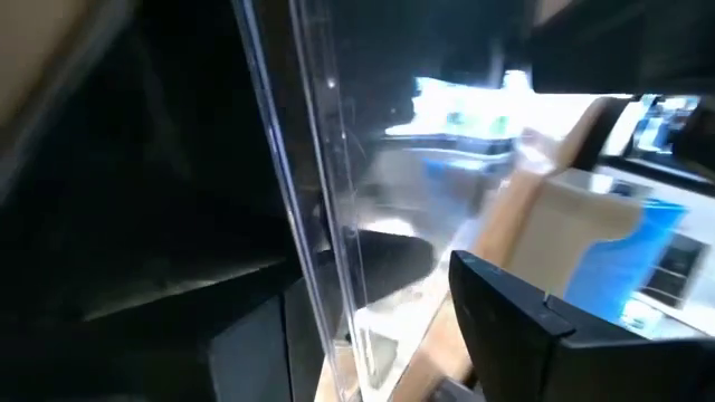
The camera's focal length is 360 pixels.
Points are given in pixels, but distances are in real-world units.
the spot at pixel (582, 70) to the spot at pixel (478, 334) dist - 10.1 cm
the spot at pixel (582, 70) z-depth - 12.7 cm
Euclidean distance the spot at pixel (556, 379) to the spot at pixel (638, 208) - 29.8 cm
camera range to the spot at pixel (690, 381) - 3.6 cm
closest to lens, the spot at pixel (634, 50) or the spot at pixel (556, 379) - the spot at pixel (556, 379)
measured depth of the spot at pixel (478, 334) - 8.6 cm
estimated depth of the spot at pixel (508, 302) - 7.1 cm
